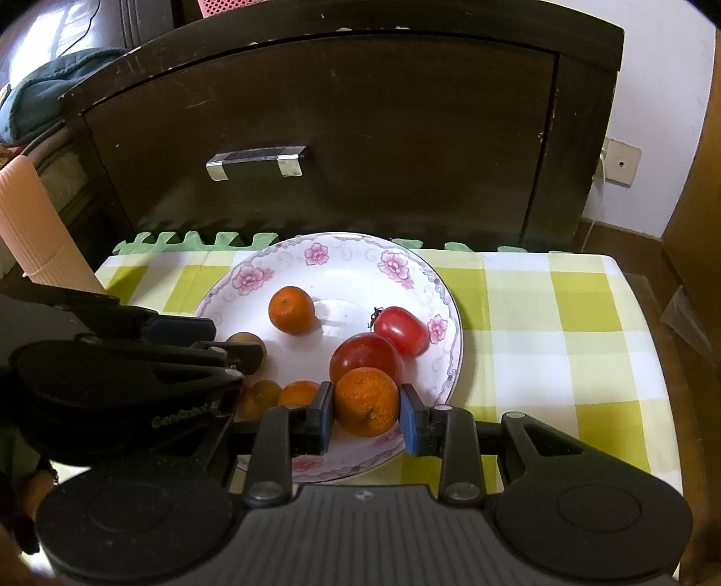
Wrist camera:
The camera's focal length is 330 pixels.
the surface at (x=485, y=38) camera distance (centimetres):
14.9
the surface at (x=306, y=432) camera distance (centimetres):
10.2
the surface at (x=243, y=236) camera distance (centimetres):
32.9
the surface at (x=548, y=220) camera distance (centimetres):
24.0
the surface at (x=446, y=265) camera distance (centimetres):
26.2
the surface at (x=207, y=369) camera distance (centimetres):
11.2
